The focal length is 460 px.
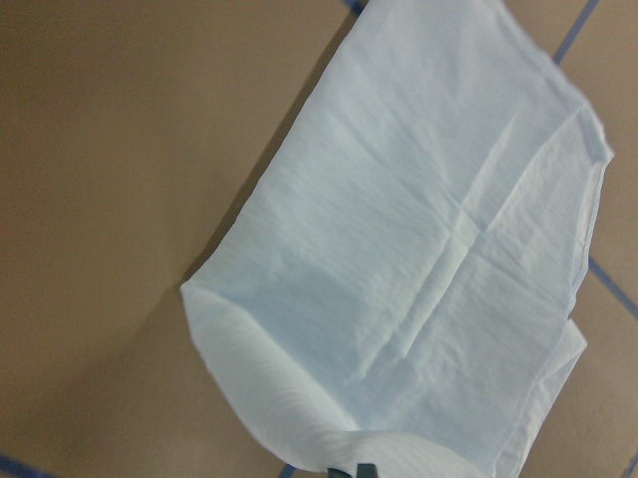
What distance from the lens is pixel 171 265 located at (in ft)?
1.06

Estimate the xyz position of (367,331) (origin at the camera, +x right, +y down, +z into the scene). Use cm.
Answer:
(3.9, 7.2, 37.6)

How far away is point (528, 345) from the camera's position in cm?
44.9

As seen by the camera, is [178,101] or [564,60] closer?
[178,101]

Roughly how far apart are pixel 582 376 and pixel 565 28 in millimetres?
350

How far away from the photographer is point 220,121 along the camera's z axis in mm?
324

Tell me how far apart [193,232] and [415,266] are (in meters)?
0.18

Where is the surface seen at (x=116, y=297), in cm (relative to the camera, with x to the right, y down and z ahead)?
(-13.8, 3.8, 31.4)

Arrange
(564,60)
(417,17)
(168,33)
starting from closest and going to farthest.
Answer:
(168,33), (417,17), (564,60)

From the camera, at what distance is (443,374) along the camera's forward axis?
41.7cm

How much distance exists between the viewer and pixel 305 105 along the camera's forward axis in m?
0.34

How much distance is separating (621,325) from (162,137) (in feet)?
1.63

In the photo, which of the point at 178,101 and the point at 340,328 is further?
the point at 340,328

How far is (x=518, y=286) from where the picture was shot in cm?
43.3

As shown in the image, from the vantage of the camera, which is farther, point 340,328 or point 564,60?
point 564,60

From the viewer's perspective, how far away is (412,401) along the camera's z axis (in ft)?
1.33

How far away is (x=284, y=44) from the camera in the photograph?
13.12 inches

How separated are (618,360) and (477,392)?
0.20 metres

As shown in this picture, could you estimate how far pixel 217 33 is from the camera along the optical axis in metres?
0.32

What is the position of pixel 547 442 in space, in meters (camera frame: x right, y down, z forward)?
(0.239, 0.211, 0.484)

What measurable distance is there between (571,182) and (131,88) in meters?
0.39

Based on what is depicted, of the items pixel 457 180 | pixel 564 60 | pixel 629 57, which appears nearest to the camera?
pixel 457 180

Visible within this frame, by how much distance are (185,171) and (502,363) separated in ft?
1.10
